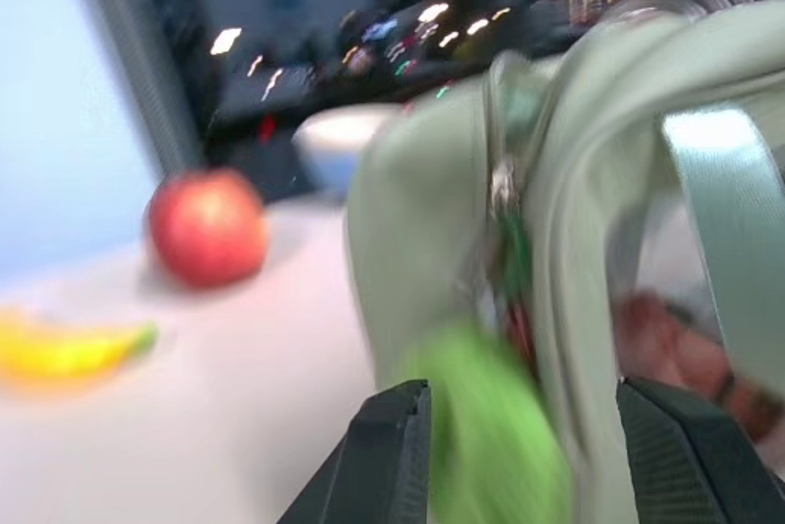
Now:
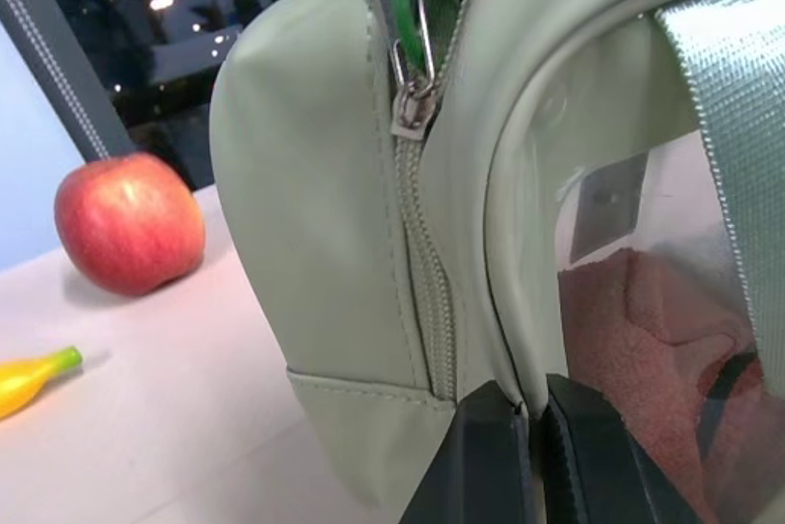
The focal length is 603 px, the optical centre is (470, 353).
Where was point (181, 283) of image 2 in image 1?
[243, 283]
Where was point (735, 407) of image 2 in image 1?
hidden
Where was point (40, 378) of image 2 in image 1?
[121, 348]
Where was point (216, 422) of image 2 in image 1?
[267, 398]
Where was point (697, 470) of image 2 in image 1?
hidden
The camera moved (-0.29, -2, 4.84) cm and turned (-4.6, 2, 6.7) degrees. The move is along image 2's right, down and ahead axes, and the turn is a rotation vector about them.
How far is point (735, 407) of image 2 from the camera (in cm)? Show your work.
Match in image 1: hidden, so can't triangulate
Depth ≈ 17.7 cm
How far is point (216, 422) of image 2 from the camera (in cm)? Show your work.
Match in image 1: (267, 398)
Lens distortion: small
With the camera's turn undone = (267, 398) rotated by (4.6, -2, -6.7) degrees = (248, 375)
Disparity in y = 375 − 422 = -47 px
Pixels from centre = 375 − 353 = 22 px
Depth = (focal length × move down − pixels from centre × move ahead) ÷ disparity = (603 × (-2) − 22 × 4.84) ÷ (-47) = (-1206 − 106.48) ÷ (-47) = -1312.48 ÷ (-47) = 27.9 cm
